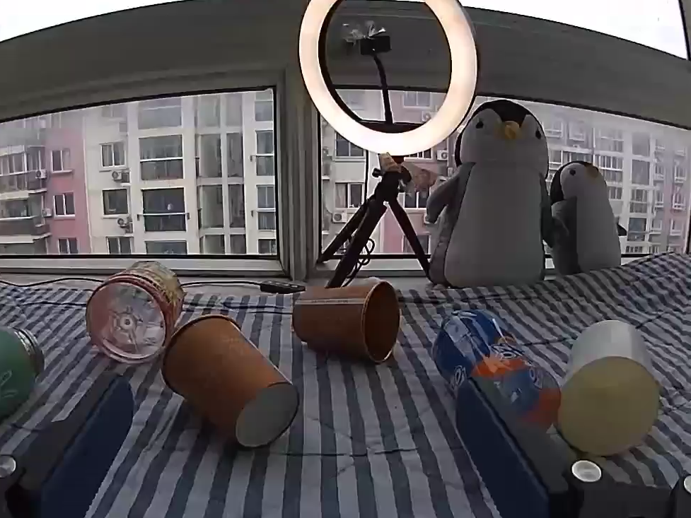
For someone facing the camera, would it be right to tell them the pale yellow cup at pixel x=609, y=389 is on their left compared to the brown paper cup at pixel x=227, y=378? -> yes
On a mirror-reversed display of this view, which side of the brown paper cup at pixel x=227, y=378 would the pale yellow cup at pixel x=609, y=389 show up on, right or left? -> left
